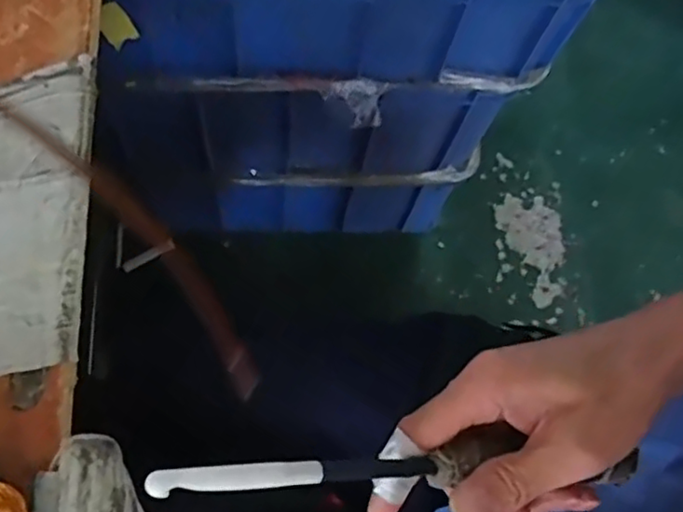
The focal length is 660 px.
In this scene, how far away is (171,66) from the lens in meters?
0.790

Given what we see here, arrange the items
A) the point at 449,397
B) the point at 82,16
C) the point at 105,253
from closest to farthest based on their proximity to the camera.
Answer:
the point at 449,397
the point at 82,16
the point at 105,253

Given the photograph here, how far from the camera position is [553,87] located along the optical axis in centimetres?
163.2

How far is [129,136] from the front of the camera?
92.6cm

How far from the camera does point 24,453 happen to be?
373mm

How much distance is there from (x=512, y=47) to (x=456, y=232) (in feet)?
1.967

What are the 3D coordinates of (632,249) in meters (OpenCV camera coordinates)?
(0.612, -0.010, 1.460)

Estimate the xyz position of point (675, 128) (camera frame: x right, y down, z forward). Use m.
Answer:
(0.804, -0.305, 1.703)

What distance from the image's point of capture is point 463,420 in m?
0.310

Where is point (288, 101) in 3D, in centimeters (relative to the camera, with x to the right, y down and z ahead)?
(-7.0, -19.8, 87.0)

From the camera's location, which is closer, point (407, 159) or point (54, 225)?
point (54, 225)

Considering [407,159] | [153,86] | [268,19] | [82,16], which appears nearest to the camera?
[82,16]

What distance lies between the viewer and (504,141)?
4.990ft

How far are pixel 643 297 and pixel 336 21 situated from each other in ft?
3.205

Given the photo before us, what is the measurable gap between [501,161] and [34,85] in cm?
119.5

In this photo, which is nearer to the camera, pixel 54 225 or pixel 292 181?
pixel 54 225

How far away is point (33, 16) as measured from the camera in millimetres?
479

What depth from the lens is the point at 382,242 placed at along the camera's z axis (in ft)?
4.435

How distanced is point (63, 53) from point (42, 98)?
4.0 centimetres

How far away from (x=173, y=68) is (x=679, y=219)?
3.857 feet

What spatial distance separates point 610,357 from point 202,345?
1183 millimetres

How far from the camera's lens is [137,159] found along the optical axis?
39.51 inches

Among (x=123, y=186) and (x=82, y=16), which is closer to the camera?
(x=82, y=16)
